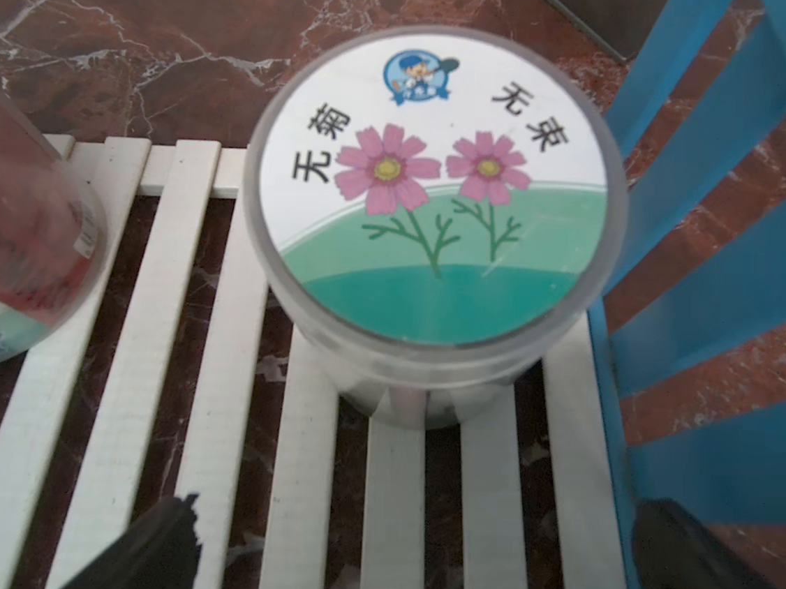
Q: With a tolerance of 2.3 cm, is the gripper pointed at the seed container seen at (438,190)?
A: no
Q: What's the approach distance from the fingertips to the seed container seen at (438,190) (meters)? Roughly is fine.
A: 0.03 m
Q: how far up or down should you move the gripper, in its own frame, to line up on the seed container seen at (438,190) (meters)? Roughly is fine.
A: 0.05 m up
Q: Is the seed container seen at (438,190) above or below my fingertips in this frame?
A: above
